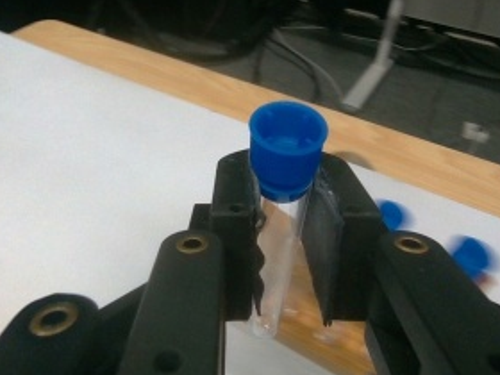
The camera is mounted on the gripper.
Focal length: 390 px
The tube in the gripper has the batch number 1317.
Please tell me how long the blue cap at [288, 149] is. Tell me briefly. Lengthwise, the blue cap at [288, 149] comes in at around 2.0 centimetres.
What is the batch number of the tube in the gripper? 1317
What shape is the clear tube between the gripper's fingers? A long, thin cylinder
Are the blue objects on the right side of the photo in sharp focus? No, the blue objects on the right look blurry.
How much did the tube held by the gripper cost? Can't tell from the photo
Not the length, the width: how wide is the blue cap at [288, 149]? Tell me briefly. For the blue cap at [288, 149], the width is 1.3 centimetres.
